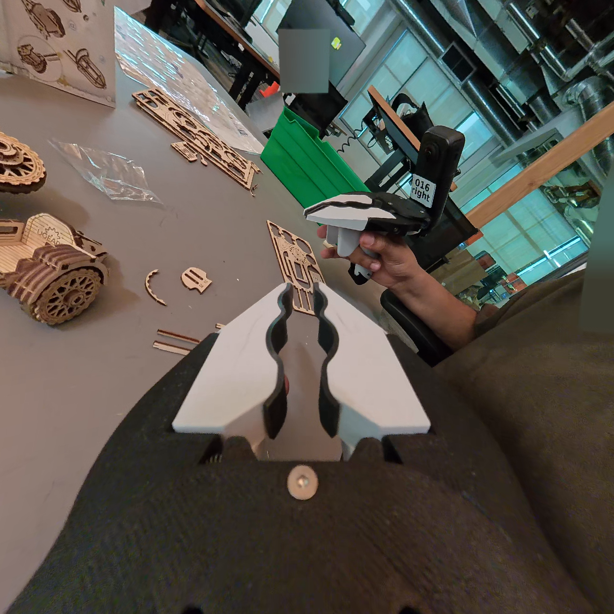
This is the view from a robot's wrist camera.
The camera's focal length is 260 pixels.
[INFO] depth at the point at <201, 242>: 258 mm
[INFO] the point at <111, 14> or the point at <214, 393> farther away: The point at <111, 14>
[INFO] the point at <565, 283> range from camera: 315 mm
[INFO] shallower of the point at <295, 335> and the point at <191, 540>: The point at <191, 540>
